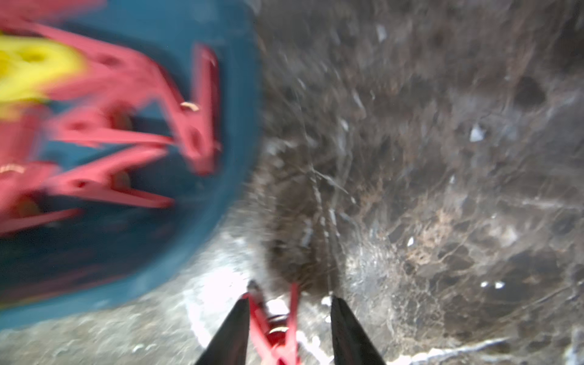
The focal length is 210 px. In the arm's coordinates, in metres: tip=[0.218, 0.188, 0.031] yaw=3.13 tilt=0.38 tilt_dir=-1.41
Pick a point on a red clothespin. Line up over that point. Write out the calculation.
Red clothespin: at (277, 329)
Going straight down, the gripper lands at: (292, 277)
Gap right in the image ≈ -0.009 m
Gap up in the image ≈ -0.029 m
Image right, in the arm's axes = (cos(yaw), sin(yaw)) = (cos(3.13), sin(3.13)) = (-1.000, 0.012)
Image up, in the arm's axes = (-sin(yaw), cos(yaw)) = (-0.012, -1.000)
Move = gap right × image right + gap up × image up = -0.009 × (-1.000, 0.012) + (-0.029) × (-0.012, -1.000) = (0.009, 0.029) m
Target = tip + move = (0.218, 0.188) + (0.009, 0.029) = (0.227, 0.217) m
Distance to move = √(0.009² + 0.029²) = 0.030 m
Lined up to begin with (within 0.02 m)? 0.030 ≥ 0.02, so no
